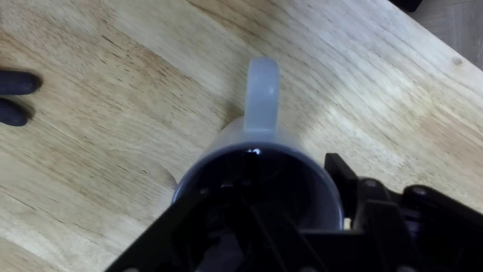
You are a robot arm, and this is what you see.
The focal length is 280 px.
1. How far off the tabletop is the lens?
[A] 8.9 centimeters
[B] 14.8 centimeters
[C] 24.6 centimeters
C
